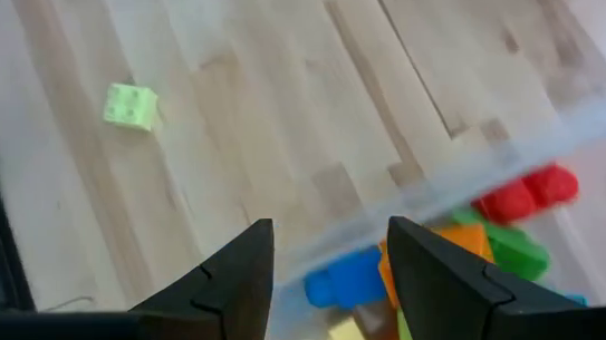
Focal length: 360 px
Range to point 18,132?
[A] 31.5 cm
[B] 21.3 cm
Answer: A
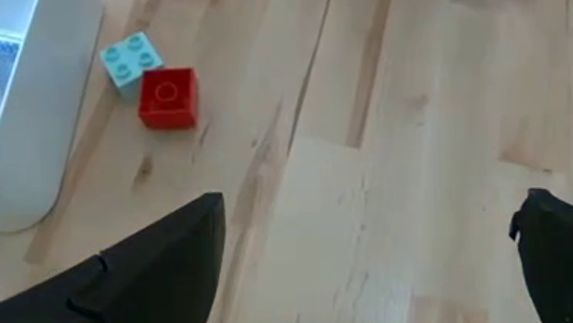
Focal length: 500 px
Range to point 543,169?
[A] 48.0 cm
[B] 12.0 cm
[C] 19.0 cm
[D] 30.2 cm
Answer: D
